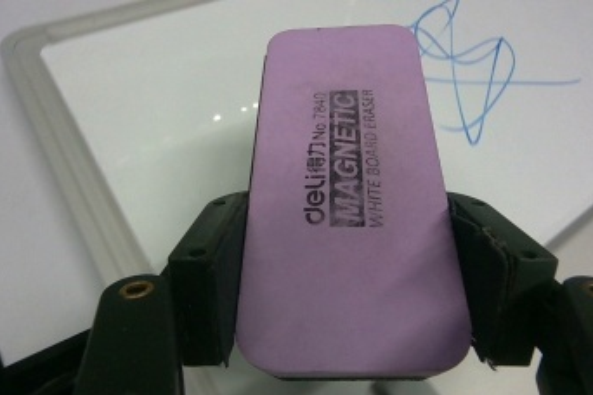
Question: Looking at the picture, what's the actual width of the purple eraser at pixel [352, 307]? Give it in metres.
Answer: ~0.048 m

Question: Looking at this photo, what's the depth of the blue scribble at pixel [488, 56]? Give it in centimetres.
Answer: ~24.5 cm

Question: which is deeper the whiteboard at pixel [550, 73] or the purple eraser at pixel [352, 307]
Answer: the whiteboard

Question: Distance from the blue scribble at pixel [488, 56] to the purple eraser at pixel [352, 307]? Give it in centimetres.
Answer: ~23.1 cm

